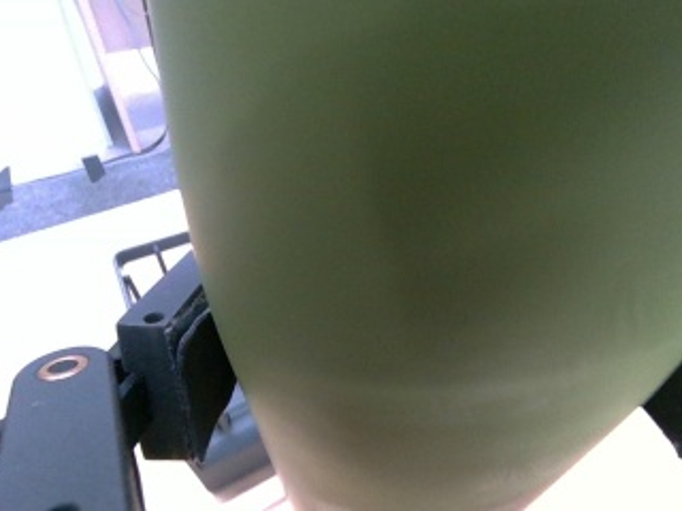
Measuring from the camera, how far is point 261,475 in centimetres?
25.4

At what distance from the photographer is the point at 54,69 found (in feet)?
5.922

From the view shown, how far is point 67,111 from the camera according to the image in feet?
5.913

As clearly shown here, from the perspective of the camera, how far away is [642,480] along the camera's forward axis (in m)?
0.272

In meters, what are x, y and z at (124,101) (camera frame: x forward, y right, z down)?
(1.632, -0.740, -0.531)

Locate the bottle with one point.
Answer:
[474, 213]

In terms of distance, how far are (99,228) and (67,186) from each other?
4.402 feet

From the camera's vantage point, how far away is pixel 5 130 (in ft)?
5.629

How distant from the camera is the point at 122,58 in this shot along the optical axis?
156.8 cm

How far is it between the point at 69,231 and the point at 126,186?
1.254 metres

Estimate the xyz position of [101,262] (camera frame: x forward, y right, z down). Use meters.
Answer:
(0.373, -0.187, 0.006)

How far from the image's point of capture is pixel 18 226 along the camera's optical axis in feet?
4.624

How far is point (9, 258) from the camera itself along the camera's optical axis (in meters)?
0.380

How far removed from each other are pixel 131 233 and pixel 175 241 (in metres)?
0.169
